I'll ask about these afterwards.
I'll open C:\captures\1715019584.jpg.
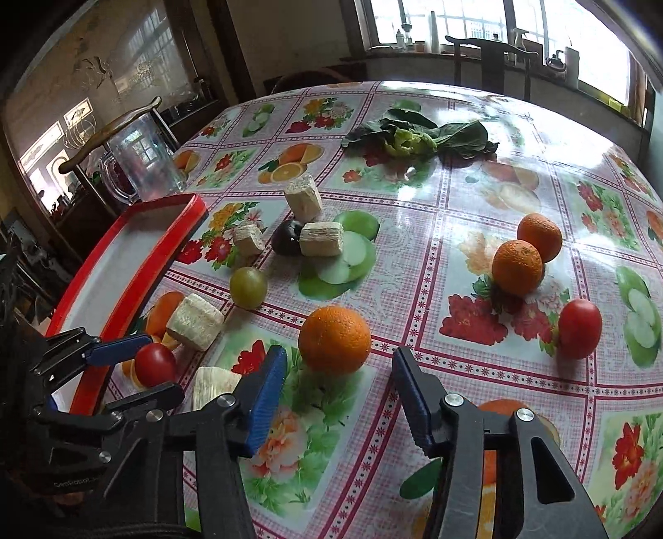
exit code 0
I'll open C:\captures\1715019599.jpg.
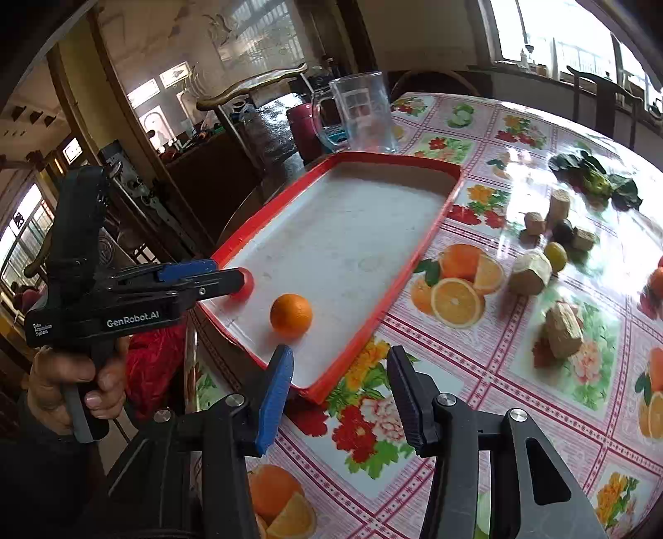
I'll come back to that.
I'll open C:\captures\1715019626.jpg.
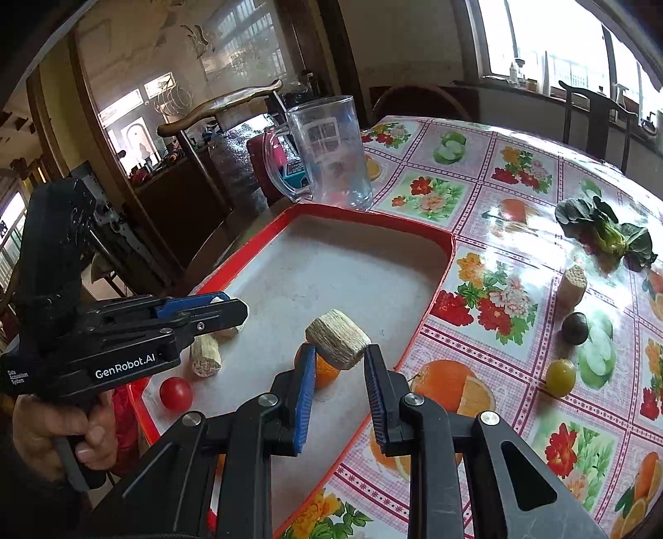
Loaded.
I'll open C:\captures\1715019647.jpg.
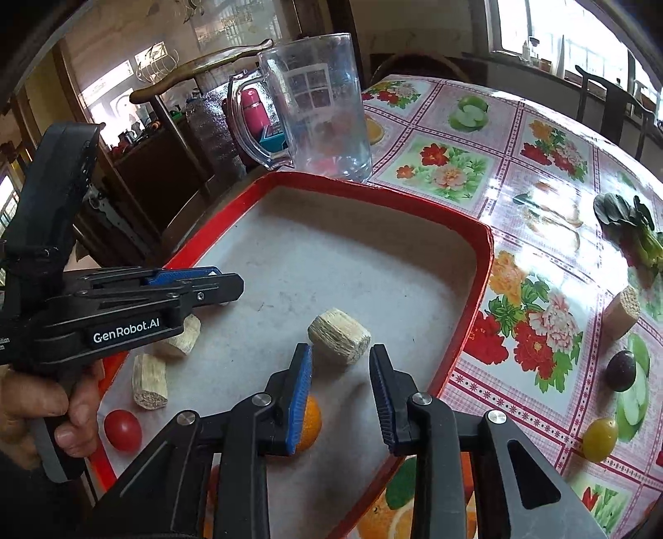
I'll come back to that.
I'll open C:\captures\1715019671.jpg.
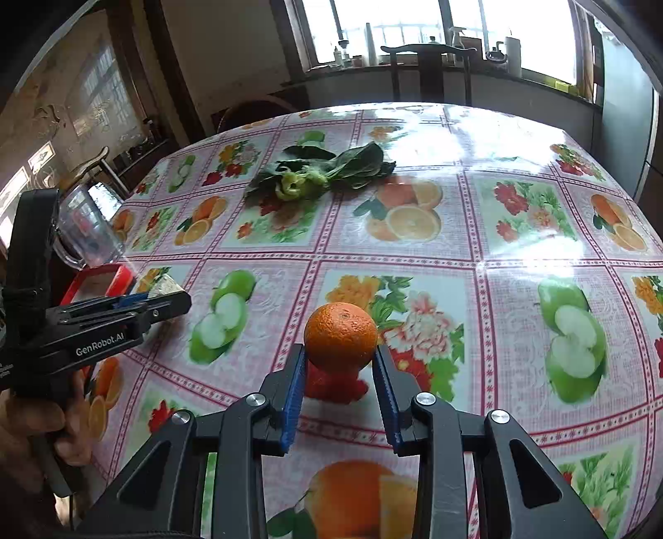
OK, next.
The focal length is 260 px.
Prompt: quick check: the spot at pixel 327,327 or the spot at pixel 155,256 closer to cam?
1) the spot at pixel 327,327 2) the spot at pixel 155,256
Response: 1

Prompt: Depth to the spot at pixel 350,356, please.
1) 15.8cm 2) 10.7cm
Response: 2

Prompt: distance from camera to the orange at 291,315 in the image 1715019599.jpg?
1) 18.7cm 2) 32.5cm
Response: 1

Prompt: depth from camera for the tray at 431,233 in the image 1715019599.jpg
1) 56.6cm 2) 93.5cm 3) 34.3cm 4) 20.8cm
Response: 4

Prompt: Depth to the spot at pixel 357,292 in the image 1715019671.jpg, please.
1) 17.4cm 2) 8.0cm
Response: 1

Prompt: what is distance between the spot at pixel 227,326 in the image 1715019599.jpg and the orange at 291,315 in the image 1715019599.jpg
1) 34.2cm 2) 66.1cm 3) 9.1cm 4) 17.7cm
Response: 3

